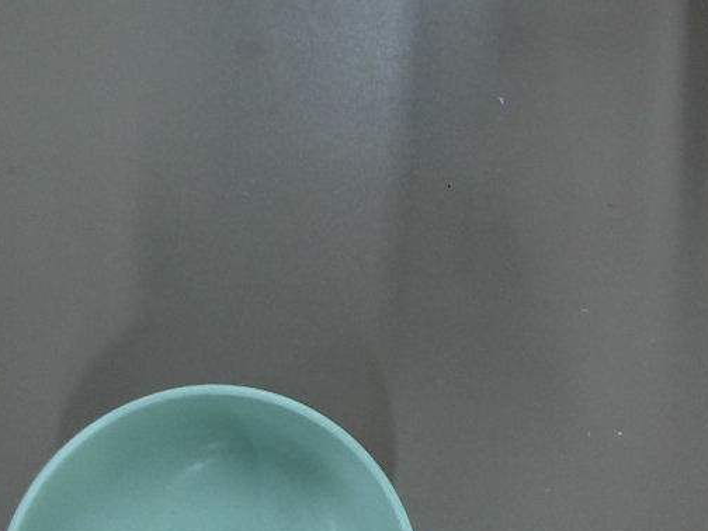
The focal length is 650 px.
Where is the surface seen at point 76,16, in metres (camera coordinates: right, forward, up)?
(-0.118, 0.274, 0.107)

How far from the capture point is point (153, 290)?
0.876 feet

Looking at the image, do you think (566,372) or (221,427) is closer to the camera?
(221,427)

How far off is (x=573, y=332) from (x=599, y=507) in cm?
7.2

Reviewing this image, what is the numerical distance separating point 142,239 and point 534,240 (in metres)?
0.164

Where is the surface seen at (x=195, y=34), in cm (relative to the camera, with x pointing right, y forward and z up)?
(-6.8, 27.6, 9.9)

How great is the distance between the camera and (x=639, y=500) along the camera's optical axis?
269 mm

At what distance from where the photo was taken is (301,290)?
27.0cm

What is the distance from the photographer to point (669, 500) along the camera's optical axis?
270 mm

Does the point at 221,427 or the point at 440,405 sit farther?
the point at 440,405

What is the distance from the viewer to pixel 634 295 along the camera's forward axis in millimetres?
276

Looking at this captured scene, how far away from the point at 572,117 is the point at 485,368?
0.375 ft

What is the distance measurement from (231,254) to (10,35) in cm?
13.3

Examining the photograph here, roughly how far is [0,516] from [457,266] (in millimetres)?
210

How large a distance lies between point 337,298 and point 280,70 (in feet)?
0.329

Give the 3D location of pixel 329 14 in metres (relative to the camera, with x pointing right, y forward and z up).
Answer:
(-0.011, 0.279, 0.108)

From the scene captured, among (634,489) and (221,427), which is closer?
(221,427)

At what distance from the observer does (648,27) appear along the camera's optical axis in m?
0.285

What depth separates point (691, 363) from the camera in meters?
0.275

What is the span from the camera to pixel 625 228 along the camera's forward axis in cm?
27.8

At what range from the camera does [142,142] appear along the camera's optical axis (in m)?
0.271
